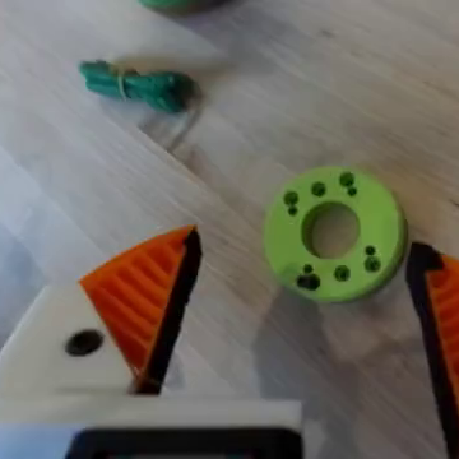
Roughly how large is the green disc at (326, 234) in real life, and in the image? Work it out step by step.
Physical span ≈ 8.8 cm
Opposite edges: (264, 234), (404, 234)
Apparent span = 404 − 264 = 140 px
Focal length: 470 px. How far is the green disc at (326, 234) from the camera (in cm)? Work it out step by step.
Depth = focal length × physical span ÷ apparent span = 470 × 8.8 ÷ 140 = 29.5 cm
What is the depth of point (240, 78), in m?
0.36
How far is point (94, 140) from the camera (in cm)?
38.9
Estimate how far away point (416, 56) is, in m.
0.32
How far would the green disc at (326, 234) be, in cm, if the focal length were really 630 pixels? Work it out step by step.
Depth = focal length × physical span ÷ apparent span = 630 × 8.8 ÷ 140 = 39.6 cm
